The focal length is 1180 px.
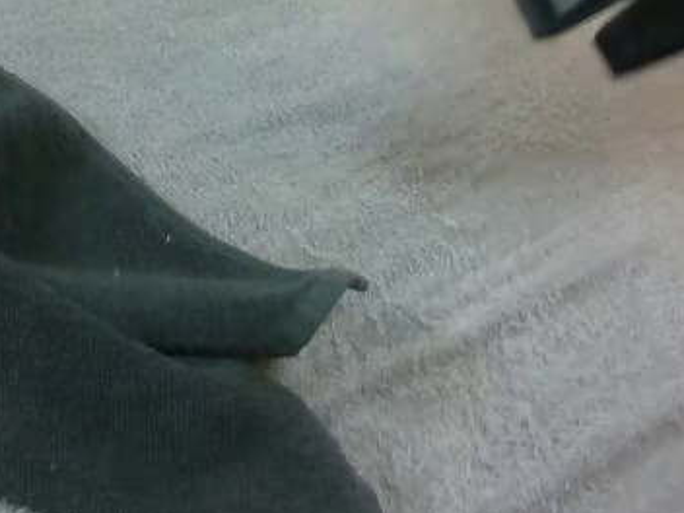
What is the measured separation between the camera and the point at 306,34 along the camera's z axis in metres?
0.540

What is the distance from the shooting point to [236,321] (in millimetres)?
387

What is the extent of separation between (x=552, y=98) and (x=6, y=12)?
0.249m

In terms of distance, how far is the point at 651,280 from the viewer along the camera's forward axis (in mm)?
507

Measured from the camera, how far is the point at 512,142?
1.752 feet

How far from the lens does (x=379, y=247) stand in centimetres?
47.9

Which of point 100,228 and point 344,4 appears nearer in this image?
point 100,228

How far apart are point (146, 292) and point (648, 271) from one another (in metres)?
0.231

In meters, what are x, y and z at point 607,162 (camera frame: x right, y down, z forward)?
(0.119, -0.042, 0.543)

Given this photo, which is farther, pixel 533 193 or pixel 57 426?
pixel 533 193

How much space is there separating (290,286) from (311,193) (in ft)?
0.273

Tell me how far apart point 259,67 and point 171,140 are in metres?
0.062

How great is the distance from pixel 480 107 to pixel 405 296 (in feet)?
0.387

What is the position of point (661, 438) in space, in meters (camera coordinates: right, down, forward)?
(0.121, 0.069, 0.461)

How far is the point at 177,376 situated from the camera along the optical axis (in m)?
0.361

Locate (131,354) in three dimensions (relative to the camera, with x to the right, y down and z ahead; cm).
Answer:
(-6.4, 3.0, 35.9)

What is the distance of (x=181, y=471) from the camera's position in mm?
354

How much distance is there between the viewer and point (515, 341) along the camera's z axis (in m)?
0.470

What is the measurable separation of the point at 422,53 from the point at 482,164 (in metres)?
0.066

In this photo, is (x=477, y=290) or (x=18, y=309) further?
(x=477, y=290)

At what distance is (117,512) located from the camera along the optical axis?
344mm
